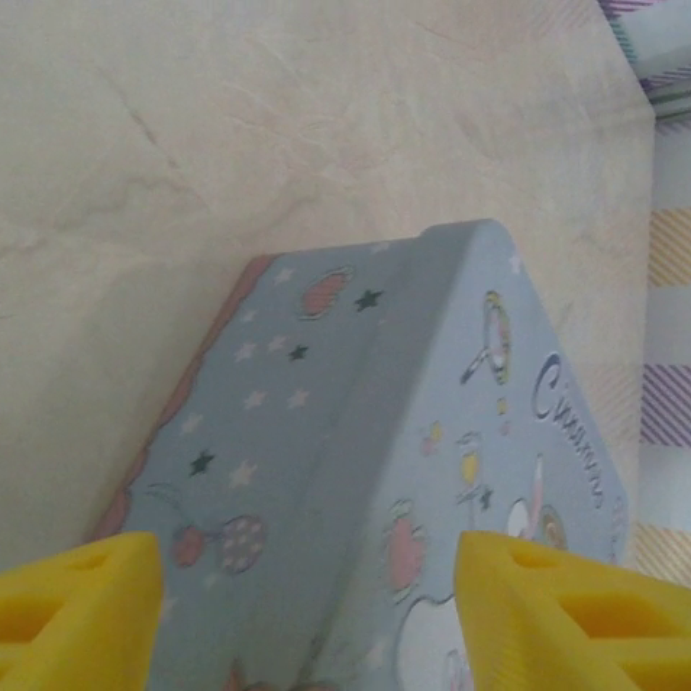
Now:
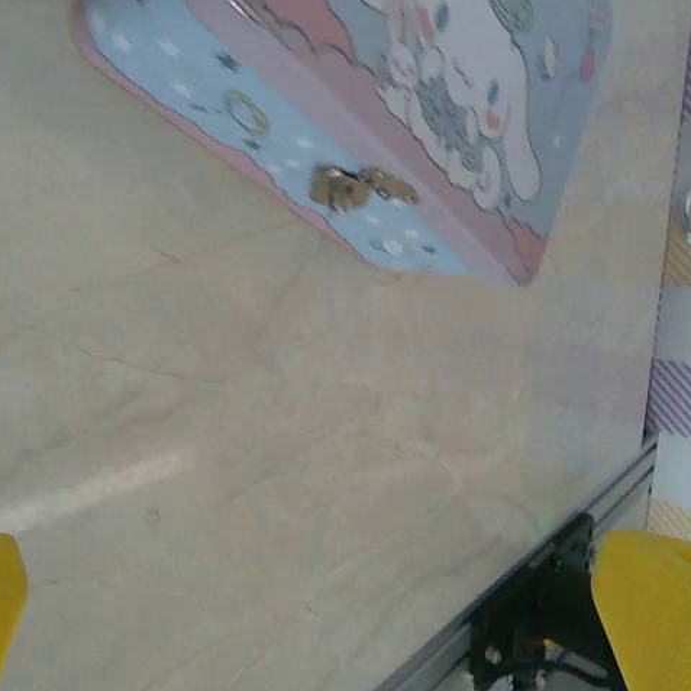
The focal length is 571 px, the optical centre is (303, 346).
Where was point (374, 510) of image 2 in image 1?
out of view
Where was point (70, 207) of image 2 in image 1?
out of view
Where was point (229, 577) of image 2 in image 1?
out of view
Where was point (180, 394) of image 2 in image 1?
out of view
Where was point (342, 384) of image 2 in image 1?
out of view
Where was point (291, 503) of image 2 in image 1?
out of view
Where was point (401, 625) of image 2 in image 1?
out of view
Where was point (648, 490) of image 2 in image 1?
out of view
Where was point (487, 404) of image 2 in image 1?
out of view
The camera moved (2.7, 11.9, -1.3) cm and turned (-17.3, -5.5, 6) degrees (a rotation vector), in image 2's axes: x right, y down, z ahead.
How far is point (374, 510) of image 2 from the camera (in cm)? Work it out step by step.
Same point in image 1: out of view, so can't triangulate
Depth ≈ 30.1 cm
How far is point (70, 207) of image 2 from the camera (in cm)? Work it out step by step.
Same point in image 1: out of view, so can't triangulate
Depth ≈ 17.1 cm
